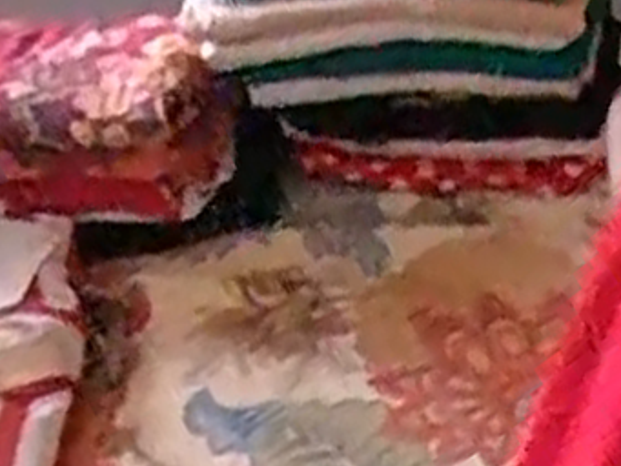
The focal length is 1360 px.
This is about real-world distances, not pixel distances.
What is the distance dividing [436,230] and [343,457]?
0.610ft

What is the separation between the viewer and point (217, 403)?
0.849 metres

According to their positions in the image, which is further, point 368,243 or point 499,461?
point 368,243

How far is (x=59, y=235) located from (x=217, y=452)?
0.178 m

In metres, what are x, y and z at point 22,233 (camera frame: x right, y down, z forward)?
(-0.180, 0.001, 0.885)

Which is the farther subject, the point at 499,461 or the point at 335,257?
the point at 335,257

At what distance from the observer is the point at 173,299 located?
2.933ft

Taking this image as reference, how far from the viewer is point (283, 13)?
2.886 feet

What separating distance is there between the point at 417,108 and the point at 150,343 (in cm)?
23.7

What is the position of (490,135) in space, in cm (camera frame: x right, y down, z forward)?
(12.4, -6.7, 93.3)

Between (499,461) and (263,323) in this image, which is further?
(263,323)

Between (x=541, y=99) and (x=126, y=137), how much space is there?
0.912 feet

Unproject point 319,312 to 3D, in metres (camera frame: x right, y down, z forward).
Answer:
(0.006, 0.051, 0.883)

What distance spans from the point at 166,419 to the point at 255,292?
0.356ft

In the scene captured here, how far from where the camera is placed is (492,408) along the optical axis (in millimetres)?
816

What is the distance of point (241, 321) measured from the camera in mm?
889

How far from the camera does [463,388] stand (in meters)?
0.832

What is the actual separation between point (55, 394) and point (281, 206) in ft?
0.666

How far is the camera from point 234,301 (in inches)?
35.38

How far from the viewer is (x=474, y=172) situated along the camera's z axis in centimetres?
93.6

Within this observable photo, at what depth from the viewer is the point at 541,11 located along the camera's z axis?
852 mm
